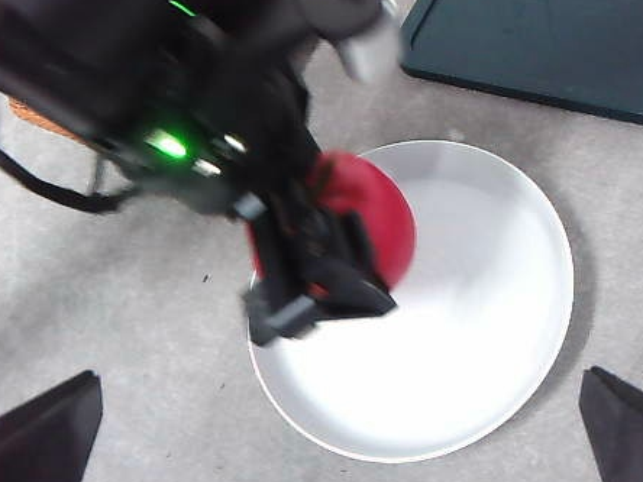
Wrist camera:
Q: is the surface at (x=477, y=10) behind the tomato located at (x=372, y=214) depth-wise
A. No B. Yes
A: B.
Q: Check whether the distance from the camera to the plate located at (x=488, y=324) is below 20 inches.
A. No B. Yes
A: B.
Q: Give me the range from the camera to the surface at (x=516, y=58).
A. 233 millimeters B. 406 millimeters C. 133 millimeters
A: B.
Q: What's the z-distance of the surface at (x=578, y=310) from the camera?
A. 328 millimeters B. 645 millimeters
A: A.
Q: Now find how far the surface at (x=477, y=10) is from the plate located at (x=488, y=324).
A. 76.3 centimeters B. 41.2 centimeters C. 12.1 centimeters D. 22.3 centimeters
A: D.
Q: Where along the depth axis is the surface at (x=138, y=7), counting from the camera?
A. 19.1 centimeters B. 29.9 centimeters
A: A.
